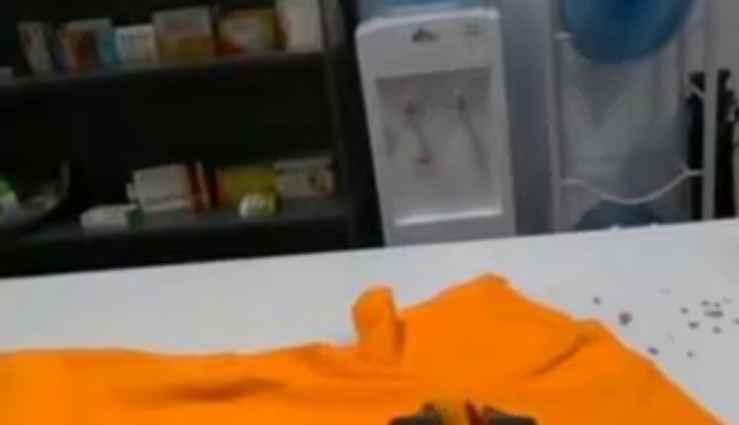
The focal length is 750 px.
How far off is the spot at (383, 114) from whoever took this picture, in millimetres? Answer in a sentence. From where the picture was taken, the spot at (383, 114) is about 1598 millimetres away.
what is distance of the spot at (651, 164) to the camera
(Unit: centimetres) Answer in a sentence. From where the picture was taken, the spot at (651, 164) is about 192.3 centimetres away.
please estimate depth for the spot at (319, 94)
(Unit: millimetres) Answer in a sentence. The depth of the spot at (319, 94) is 1955 millimetres.
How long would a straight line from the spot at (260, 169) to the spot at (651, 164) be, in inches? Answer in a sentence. The Euclidean distance from the spot at (260, 169) to the spot at (651, 164) measures 40.3 inches.
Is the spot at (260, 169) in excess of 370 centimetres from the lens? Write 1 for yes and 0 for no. 0
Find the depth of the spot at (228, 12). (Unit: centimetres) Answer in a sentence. Relative to the camera, the spot at (228, 12) sits at a depth of 195.2 centimetres.
